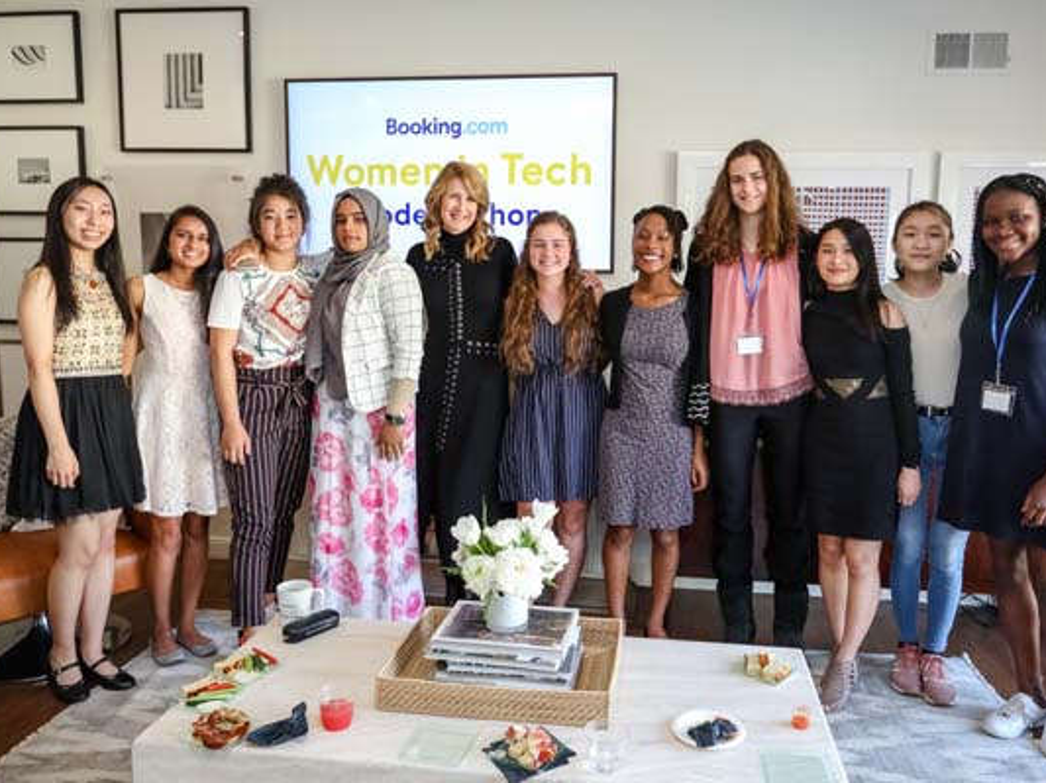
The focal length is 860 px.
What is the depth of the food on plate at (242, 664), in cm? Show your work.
Opposite edges: (215, 677), (266, 650)
Real size ≈ 12.4 cm
Apparent size = √((266 − 215)² + (677 − 650)²) = 58 px
Distance from the camera = focal length × real size ÷ apparent size = 860 × 12.4 ÷ 58 = 183.9 cm
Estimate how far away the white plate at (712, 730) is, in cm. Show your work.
Opposite edges: (669, 730), (745, 730)
Real size ≈ 14.7 cm
Apparent size = 745 − 669 = 76 px
Distance from the camera = focal length × real size ÷ apparent size = 860 × 14.7 ÷ 76 = 166.3 cm
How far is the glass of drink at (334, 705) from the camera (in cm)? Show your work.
Opposite edges: (334, 685), (334, 733)
Real size ≈ 9.0 cm
Apparent size = 733 − 685 = 48 px
Distance from the camera = focal length × real size ÷ apparent size = 860 × 9.0 ÷ 48 = 161.2 cm
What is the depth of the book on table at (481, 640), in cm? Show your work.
Opposite edges: (437, 629), (579, 633)
Real size ≈ 30.1 cm
Apparent size = √((579 − 437)² + (633 − 629)²) = 142 px
Distance from the camera = focal length × real size ÷ apparent size = 860 × 30.1 ÷ 142 = 182.3 cm
